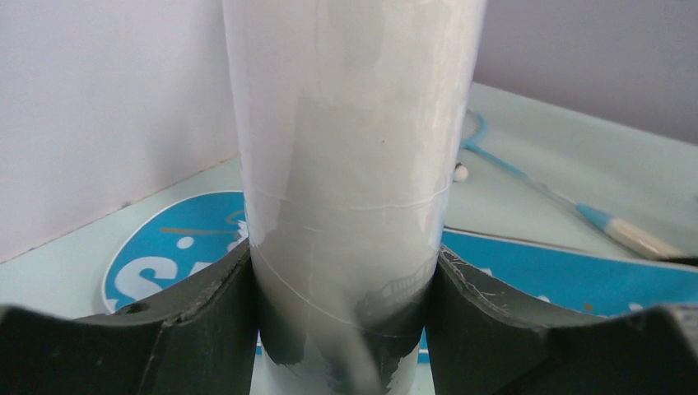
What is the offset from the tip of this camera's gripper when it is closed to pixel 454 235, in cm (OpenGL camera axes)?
(12.9, -2.8, -28.5)

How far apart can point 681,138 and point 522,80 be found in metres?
0.315

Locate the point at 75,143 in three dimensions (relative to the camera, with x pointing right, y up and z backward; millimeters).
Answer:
(-412, 82, -522)

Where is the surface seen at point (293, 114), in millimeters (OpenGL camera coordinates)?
(-12, 17, -73)

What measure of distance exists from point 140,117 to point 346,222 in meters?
0.603

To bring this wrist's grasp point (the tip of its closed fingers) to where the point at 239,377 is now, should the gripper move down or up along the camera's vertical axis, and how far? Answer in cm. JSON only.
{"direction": "down", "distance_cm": 3.6}

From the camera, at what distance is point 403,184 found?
0.266 feet

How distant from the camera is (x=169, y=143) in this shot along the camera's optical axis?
0.608 m

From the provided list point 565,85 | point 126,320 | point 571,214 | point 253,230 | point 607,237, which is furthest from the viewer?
point 565,85

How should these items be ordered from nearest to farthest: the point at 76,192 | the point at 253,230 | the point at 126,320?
the point at 126,320
the point at 253,230
the point at 76,192

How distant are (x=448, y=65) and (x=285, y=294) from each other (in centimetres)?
7.0

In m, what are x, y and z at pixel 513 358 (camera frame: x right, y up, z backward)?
(0.030, -0.030, -0.066)

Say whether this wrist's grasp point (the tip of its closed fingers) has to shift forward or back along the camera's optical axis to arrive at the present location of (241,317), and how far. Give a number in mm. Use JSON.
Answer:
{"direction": "back", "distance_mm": 44}

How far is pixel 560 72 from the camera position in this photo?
742 millimetres

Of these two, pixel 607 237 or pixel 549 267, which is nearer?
pixel 549 267

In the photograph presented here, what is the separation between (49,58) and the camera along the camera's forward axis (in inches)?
18.28

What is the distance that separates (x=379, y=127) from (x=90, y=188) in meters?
0.645

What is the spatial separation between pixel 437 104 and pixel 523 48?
847mm

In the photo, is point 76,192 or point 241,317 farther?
point 76,192

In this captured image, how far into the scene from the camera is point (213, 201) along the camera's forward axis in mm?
538

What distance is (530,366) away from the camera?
60 millimetres

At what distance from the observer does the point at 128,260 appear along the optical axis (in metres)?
0.459

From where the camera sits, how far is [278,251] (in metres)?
0.092

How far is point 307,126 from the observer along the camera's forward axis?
0.073 m

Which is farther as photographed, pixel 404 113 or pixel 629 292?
pixel 629 292

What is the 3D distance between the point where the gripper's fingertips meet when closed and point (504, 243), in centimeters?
32.3

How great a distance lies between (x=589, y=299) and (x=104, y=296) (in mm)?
534
